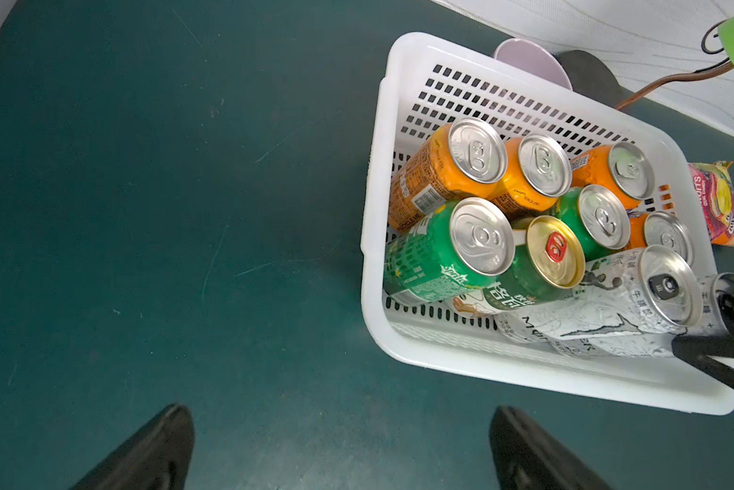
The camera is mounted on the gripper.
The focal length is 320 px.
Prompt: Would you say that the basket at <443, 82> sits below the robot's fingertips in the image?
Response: no

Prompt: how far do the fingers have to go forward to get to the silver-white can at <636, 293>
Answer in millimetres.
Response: 114 millimetres

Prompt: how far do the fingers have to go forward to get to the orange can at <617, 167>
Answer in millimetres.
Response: 221 millimetres

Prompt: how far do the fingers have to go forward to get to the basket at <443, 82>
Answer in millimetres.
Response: 281 millimetres

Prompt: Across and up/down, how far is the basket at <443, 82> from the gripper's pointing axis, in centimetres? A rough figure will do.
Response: 10 centimetres right and 8 centimetres up

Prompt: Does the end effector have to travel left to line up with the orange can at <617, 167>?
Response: no

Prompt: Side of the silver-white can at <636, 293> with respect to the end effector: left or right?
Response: right

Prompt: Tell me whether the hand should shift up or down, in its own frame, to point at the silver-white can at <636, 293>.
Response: down

